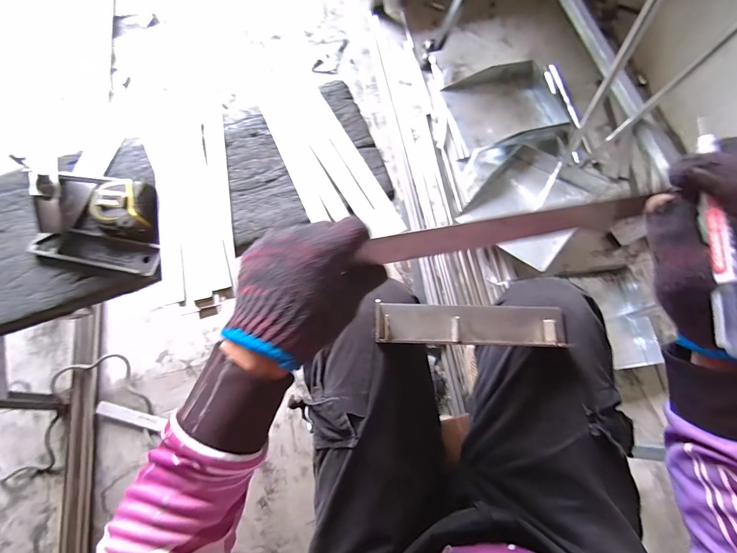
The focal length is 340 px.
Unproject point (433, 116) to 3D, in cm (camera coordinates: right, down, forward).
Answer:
(19.8, -48.5, 103.6)

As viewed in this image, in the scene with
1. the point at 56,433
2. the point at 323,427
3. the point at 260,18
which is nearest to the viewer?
the point at 323,427

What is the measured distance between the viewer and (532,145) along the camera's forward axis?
0.958 metres

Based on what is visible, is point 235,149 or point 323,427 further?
point 235,149

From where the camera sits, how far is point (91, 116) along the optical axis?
3.310 ft

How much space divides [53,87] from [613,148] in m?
1.711

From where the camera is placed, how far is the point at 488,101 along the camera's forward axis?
1076mm

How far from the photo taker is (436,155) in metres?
0.980

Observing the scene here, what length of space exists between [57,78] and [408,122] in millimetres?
1083

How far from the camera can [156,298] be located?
851mm

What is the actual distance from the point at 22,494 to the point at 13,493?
0.019 m

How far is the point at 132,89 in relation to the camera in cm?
105.7

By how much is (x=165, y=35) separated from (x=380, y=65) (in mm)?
723

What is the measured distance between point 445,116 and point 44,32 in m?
1.315

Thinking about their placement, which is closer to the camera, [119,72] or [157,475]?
[157,475]

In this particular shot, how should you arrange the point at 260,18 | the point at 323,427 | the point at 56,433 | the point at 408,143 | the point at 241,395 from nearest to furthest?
the point at 241,395, the point at 323,427, the point at 56,433, the point at 408,143, the point at 260,18

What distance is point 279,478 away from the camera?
75.6 centimetres

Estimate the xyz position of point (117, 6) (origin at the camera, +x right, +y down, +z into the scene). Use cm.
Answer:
(-84.7, -91.1, 115.0)

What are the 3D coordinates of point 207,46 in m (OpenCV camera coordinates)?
(-0.531, -0.760, 1.124)

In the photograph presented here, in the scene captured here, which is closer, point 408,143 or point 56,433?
point 56,433

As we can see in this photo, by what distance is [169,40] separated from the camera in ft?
3.690

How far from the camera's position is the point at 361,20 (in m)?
1.167

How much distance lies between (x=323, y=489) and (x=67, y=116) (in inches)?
49.49
